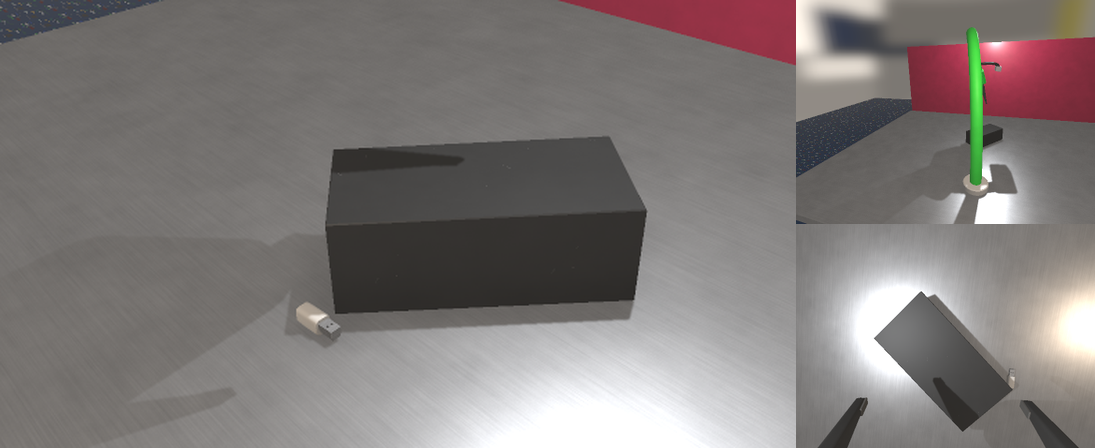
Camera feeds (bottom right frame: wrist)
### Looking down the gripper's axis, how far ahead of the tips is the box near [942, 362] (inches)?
about 6.2 inches

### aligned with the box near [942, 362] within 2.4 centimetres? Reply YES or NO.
NO

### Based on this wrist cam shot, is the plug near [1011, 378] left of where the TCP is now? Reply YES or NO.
NO

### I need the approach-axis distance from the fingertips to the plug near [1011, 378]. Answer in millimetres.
about 196 millimetres

